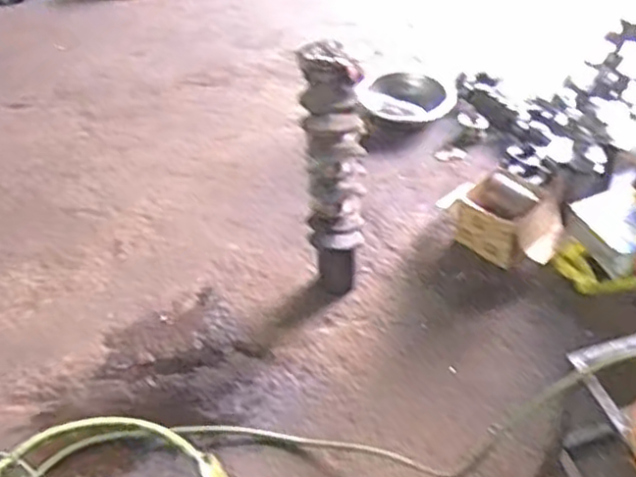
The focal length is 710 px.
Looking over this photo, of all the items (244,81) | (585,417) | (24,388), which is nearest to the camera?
(585,417)

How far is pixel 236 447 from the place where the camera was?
1627 mm

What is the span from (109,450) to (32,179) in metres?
0.942

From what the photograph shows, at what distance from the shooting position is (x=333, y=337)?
187.6 cm

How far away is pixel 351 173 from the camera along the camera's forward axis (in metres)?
1.691

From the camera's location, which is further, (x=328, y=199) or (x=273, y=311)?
(x=273, y=311)

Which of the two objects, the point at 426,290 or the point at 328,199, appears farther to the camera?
the point at 426,290

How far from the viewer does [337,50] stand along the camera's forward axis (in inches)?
61.71

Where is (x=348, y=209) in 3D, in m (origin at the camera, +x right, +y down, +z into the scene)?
(0.081, -0.073, 1.767)

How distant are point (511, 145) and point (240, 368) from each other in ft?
3.915

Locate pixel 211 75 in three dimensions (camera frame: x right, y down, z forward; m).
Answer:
(-0.413, -0.647, 2.819)

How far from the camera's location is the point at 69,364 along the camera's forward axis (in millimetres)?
1813

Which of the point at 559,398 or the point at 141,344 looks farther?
the point at 141,344

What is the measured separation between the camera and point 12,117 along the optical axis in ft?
8.277

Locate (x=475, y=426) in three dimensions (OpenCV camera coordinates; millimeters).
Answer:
(373, 439, 1658)

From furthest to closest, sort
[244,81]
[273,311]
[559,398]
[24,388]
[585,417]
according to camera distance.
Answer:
[244,81]
[273,311]
[24,388]
[585,417]
[559,398]

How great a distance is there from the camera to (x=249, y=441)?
1.650m

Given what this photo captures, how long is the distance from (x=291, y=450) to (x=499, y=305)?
0.671 metres

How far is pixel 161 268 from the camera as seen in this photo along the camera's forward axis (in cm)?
205.0

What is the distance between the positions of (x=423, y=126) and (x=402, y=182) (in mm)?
258

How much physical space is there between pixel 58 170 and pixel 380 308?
109.5 cm

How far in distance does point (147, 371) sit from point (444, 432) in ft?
2.417

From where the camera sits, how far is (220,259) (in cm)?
206.5
